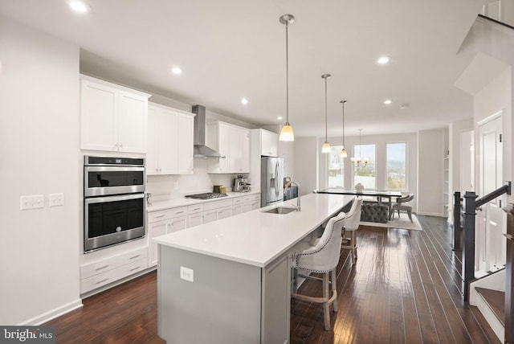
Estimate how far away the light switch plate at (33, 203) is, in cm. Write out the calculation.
Edges: (20, 203), (44, 201)
Actual size ≈ 21.2 cm
Size in pixels = sqrt((44 - 20)^2 + (203 - 201)^2) = 24 px
Focal length ≈ 250 px
Depth = focal length * actual size / size in pixels = 250 * 21.2 / 24 = 220.8 cm
